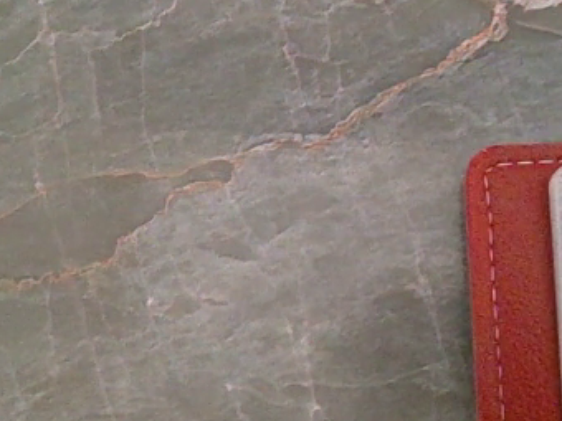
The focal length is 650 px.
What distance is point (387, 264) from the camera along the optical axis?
0.11 metres

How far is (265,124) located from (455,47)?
35 millimetres

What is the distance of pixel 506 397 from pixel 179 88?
0.255 feet

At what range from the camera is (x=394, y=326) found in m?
0.10

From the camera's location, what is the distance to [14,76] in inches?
5.07

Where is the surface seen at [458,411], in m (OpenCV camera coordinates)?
(0.028, 0.032, 0.100)

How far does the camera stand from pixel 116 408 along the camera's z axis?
0.11 metres

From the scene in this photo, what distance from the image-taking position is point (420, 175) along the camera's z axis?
0.11 metres

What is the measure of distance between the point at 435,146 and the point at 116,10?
66 mm

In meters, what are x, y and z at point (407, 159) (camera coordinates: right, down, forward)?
(0.021, -0.009, 0.110)

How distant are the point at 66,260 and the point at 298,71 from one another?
5.4cm

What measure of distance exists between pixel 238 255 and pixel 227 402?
0.03m

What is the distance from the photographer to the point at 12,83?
129mm

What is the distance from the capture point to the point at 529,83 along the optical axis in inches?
4.30

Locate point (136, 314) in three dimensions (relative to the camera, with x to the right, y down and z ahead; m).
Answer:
(-0.025, 0.018, 0.114)

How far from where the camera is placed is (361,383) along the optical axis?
10.4cm

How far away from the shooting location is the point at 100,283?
11.6 cm
